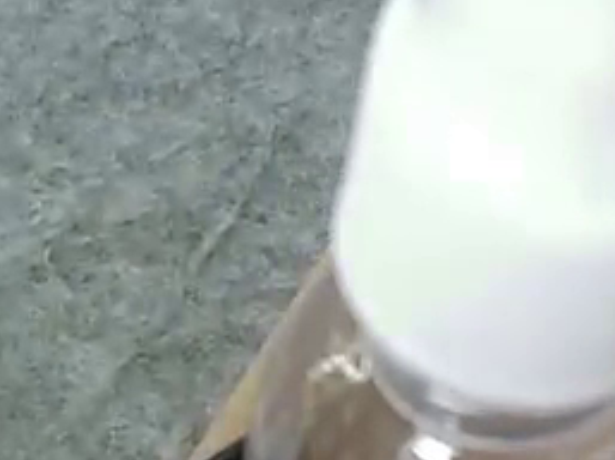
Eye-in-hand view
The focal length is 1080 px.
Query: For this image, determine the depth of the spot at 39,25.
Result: approximately 30.2 cm
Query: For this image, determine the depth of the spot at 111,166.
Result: approximately 27.7 cm
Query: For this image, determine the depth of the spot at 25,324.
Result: approximately 25.5 cm
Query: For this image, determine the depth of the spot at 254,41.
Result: approximately 29.3 cm
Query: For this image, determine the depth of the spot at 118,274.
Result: approximately 26.0 cm
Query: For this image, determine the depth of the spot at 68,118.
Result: approximately 28.5 cm
